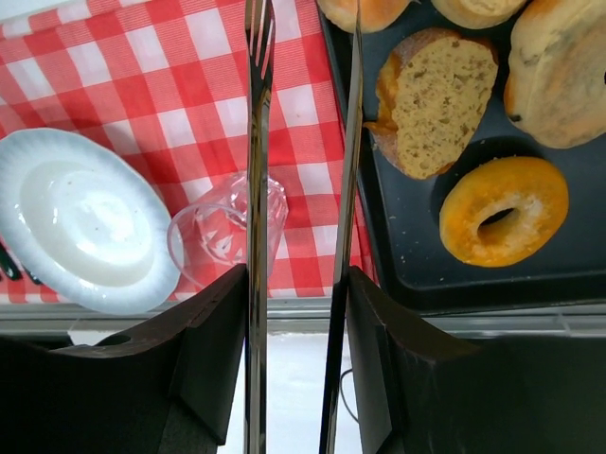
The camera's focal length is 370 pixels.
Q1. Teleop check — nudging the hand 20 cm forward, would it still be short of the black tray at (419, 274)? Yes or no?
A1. No

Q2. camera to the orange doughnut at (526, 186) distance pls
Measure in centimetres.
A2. Roughly 26.7 cm from the viewpoint.

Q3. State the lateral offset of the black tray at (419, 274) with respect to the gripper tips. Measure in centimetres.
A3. From here, 11.1 cm to the right.

